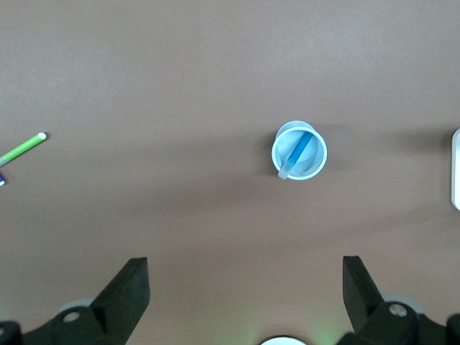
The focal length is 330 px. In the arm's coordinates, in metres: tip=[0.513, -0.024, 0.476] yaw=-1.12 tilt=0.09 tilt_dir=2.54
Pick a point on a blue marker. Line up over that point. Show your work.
Blue marker: pixel (285, 170)
Where the gripper would land: (276, 139)
Offset right in the image ≈ 0.015 m
Offset up in the image ≈ -0.053 m
Image right, in the arm's axes = (cos(yaw), sin(yaw)) = (cos(-1.12), sin(-1.12)) = (0.436, -0.900)
Image up, in the arm's axes = (-sin(yaw), cos(yaw)) = (0.900, 0.436)
Move = offset right × image right + offset up × image up = 0.015 × (0.436, -0.900) + (-0.053) × (0.900, 0.436) = (-0.041, -0.037) m
New position = tip + move = (0.513, -0.024) + (-0.041, -0.037) = (0.472, -0.061) m
Length of the move = √((-0.041)² + (-0.037)²) = 0.055 m
Lined up before the move (within 0.02 m)? 0.055 ≥ 0.02, so no
